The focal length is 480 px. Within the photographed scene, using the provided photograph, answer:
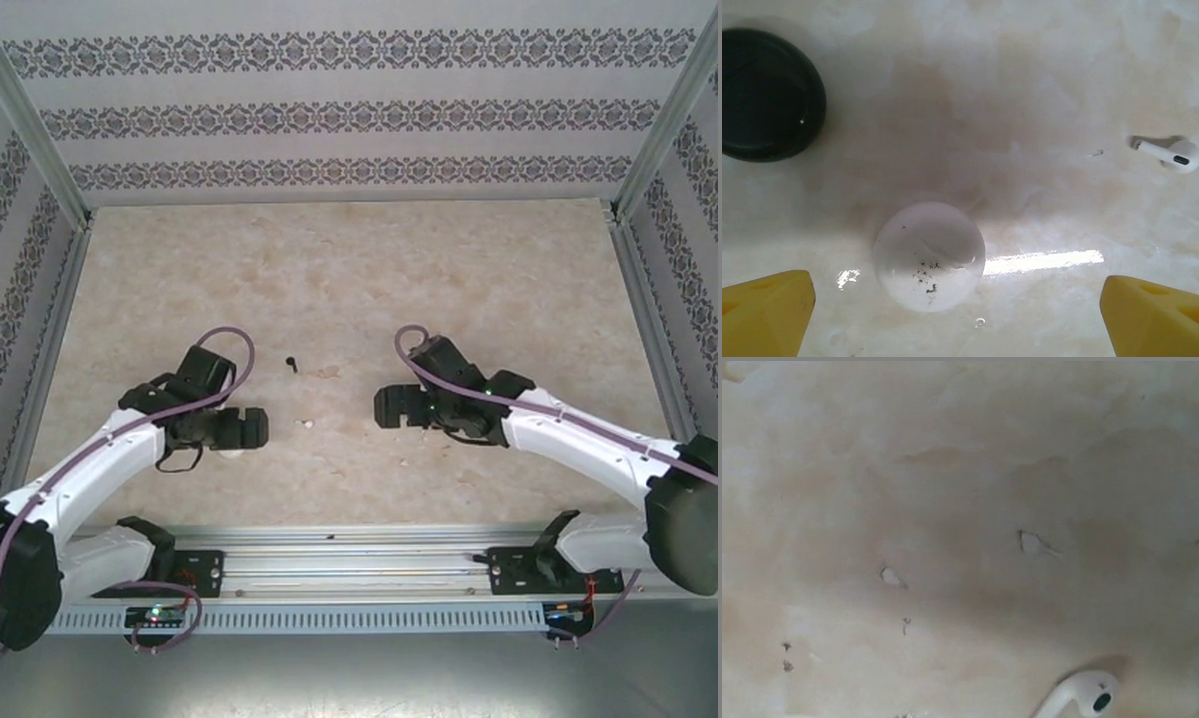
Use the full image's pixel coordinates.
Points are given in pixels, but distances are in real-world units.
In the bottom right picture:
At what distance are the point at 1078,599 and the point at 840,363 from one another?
0.126 m

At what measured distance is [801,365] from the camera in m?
0.190

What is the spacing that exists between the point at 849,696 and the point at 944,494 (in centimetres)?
8.4

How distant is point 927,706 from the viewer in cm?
17.0

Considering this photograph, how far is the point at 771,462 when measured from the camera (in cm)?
18.9

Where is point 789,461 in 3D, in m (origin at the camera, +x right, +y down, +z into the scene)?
(-0.068, -0.031, 0.188)

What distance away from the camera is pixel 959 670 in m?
0.170

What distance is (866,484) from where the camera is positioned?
181 mm

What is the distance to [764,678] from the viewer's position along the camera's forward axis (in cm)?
18.2

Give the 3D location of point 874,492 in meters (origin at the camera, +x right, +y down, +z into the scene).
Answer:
(-0.033, -0.018, 0.181)

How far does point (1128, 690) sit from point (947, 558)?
0.075m

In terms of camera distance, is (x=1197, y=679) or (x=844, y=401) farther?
(x=844, y=401)

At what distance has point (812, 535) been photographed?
0.183 metres

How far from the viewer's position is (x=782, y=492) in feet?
0.613

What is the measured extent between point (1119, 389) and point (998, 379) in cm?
4.0

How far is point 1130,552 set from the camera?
0.541ft

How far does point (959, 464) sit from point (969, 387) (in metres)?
0.028

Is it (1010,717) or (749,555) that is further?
(749,555)

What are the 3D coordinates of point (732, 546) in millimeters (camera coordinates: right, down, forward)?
(-94, 3, 189)

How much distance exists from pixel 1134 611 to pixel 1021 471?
6.0 cm
